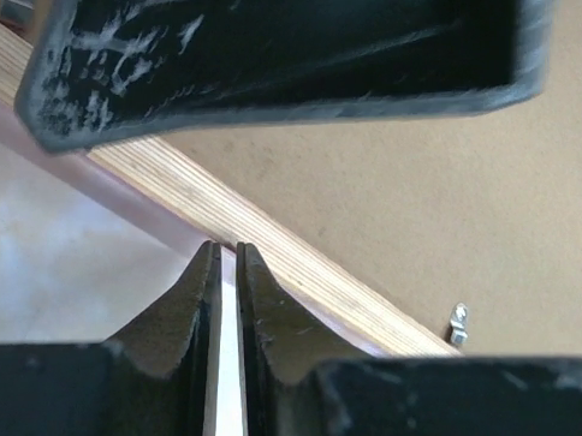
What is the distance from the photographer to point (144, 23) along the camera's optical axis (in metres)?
0.074

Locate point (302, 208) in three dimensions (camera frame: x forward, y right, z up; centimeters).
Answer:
(18.0, 0.3, 0.3)

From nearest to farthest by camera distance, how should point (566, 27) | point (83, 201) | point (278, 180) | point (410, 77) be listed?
point (410, 77) < point (83, 201) < point (278, 180) < point (566, 27)

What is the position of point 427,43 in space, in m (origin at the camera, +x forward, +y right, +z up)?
(0.075, 0.019, 0.025)

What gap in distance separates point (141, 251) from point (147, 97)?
83mm

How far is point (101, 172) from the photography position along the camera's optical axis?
0.135 m

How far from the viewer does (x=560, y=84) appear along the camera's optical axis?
0.248 metres

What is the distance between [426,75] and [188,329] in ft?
0.176

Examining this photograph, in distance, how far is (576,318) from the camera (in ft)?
0.879

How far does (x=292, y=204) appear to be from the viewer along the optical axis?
17.8 cm

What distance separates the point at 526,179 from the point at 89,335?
7.63 inches

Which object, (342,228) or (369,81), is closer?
(369,81)

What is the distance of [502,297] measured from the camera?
0.239 metres

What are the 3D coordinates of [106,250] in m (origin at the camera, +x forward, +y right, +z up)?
(0.151, -0.055, -0.010)

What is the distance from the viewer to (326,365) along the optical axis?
34 mm

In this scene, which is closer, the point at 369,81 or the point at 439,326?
the point at 369,81

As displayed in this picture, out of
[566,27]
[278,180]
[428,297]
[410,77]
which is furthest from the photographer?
[566,27]

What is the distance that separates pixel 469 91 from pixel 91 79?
0.056 meters

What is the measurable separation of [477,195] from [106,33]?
0.611 ft

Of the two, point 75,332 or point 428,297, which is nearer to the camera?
point 75,332

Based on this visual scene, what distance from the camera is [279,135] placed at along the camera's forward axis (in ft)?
0.562

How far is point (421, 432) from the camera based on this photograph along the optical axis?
0.032 meters

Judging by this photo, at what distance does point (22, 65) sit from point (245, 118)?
2.83 inches
